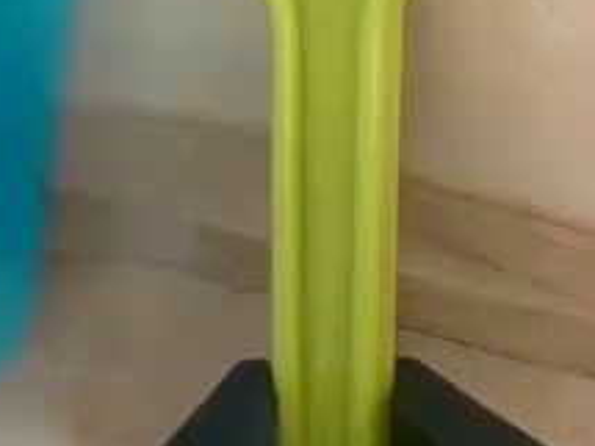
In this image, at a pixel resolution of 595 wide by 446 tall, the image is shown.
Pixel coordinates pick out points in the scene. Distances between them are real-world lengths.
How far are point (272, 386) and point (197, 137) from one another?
49mm

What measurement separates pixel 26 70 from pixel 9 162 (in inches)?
0.55

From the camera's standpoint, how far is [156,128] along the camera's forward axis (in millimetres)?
137

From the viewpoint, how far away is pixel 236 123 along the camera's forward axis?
132mm

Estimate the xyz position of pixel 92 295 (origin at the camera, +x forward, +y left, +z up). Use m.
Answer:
(0.144, 0.033, -0.012)

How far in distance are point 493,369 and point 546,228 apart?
20mm

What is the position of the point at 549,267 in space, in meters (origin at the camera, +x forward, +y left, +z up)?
(0.115, -0.032, -0.006)

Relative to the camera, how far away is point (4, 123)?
13.2 centimetres

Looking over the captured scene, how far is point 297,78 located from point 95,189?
0.053 meters

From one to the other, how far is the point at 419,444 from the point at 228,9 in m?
0.072

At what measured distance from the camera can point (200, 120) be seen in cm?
13.4

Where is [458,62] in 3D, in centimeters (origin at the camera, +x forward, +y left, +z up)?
(11.8, -2.1, 2.1)

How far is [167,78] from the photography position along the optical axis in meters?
0.136

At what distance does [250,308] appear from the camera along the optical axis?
0.437ft

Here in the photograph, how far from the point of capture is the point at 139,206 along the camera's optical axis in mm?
140

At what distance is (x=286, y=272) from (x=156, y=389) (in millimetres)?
50

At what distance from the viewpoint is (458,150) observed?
0.389 feet

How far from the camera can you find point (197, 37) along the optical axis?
133 millimetres
